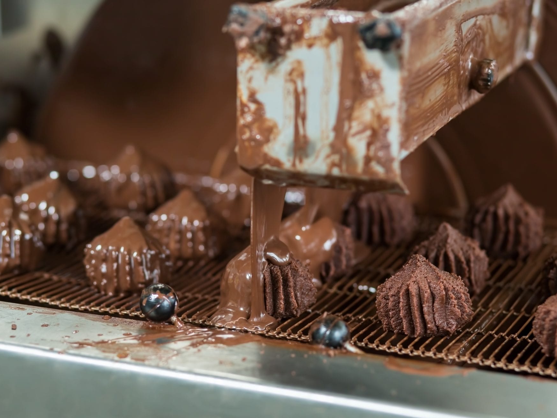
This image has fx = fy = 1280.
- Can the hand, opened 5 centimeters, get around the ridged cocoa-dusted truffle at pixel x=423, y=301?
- Yes.
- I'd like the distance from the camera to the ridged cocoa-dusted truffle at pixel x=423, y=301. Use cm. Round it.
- 44 centimeters.
